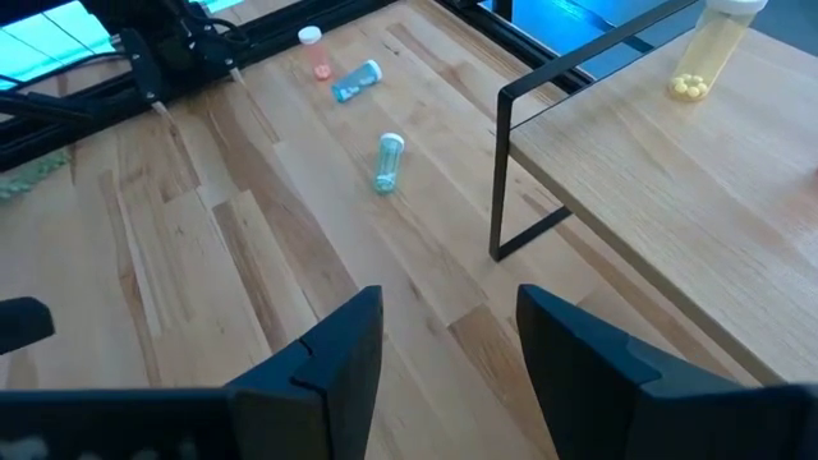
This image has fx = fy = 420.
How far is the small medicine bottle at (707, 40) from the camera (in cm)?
23.9
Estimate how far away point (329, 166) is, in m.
0.45
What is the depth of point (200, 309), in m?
0.37
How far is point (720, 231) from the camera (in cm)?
20.1
